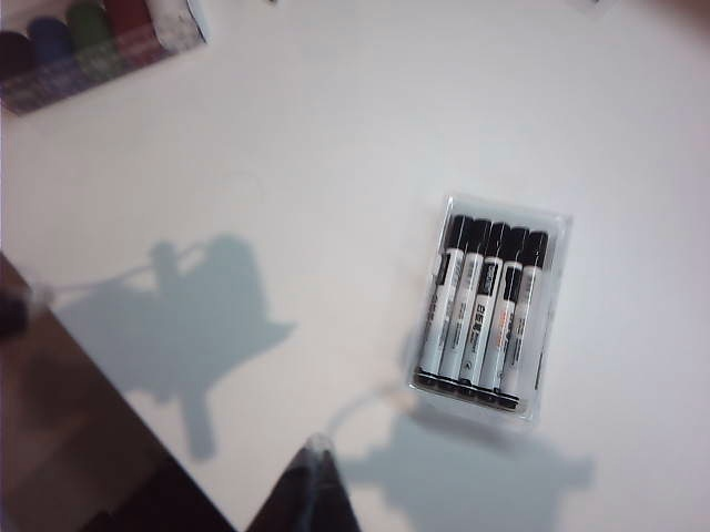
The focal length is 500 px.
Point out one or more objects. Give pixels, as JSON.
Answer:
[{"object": "clear packaging box", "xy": [555, 290]}]

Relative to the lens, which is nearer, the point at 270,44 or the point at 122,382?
the point at 122,382

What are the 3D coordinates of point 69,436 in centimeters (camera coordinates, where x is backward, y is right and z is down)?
(-103.3, -59.5, 35.0)

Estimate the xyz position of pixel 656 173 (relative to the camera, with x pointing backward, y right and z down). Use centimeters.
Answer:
(-42.8, 24.9, -7.7)

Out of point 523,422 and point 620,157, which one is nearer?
point 523,422

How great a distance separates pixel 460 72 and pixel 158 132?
294 mm

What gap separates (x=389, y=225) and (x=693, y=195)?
0.25m

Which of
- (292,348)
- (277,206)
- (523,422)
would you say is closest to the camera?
(523,422)

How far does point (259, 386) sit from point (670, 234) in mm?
359

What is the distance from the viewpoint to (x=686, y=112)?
0.44 metres

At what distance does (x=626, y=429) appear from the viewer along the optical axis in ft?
1.24

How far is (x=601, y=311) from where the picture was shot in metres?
0.40

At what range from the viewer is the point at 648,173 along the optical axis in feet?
1.41

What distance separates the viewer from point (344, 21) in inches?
19.66

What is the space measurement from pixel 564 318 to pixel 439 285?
0.335 ft

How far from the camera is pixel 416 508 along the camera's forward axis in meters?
0.38

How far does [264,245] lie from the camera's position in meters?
0.45

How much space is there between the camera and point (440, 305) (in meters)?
0.40
